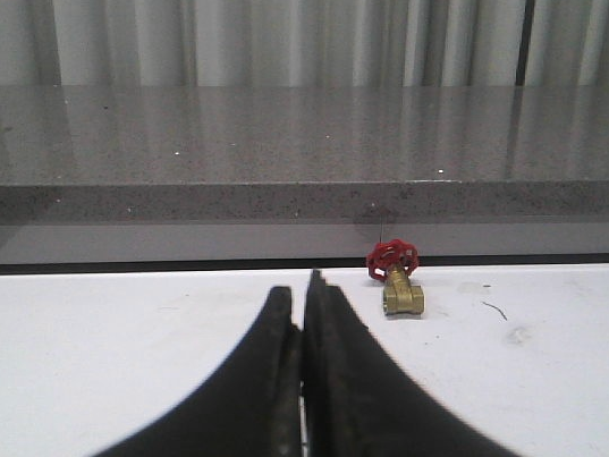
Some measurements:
Depth reading at the point at <59, 67>? I need it in m. Round it. Answer: 1.12
distance the point at <413, 398> and the point at <95, 400>
I need it in m. Round it. Answer: 0.37
Could you work out the distance between the point at <59, 67> and the point at <304, 57>? I need it in m. Round it. Answer: 0.50
please estimate depth for the point at <95, 400>
I need it in m. Round it. Answer: 0.40
Depth-wise, the point at <162, 160> or the point at <174, 22>: which comes first? Answer: point at <162, 160>
